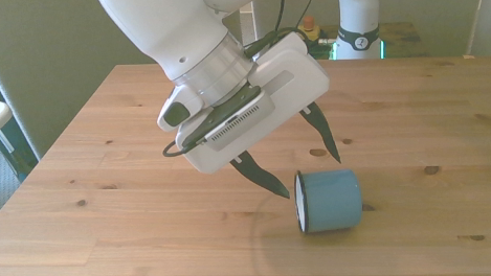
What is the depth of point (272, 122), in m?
0.497
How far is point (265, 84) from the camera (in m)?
0.479
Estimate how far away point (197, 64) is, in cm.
43.4
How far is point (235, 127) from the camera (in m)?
0.495
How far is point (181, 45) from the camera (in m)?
0.428
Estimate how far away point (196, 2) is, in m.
0.436
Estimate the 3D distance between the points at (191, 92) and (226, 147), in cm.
9.3
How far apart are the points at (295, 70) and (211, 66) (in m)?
0.095
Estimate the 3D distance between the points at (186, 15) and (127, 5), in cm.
5.7
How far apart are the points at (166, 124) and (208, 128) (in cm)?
4.9
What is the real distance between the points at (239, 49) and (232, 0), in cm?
5.5
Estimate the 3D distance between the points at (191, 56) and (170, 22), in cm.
4.1
